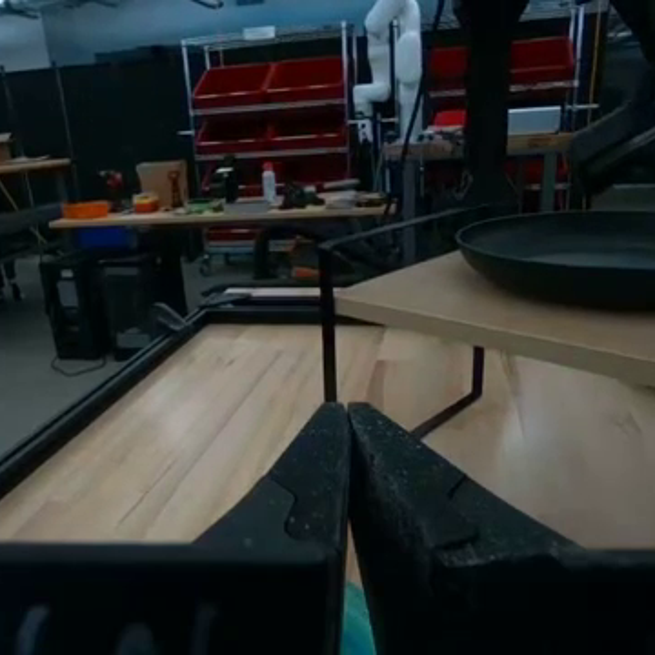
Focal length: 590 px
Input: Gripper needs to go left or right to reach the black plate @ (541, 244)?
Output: Right.
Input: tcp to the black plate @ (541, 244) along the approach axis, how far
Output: Around 328 millimeters.
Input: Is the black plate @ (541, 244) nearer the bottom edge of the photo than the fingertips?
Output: No.
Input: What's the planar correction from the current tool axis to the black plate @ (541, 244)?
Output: 163 millimeters right and 30 millimeters down.
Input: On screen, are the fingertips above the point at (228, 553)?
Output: Yes.
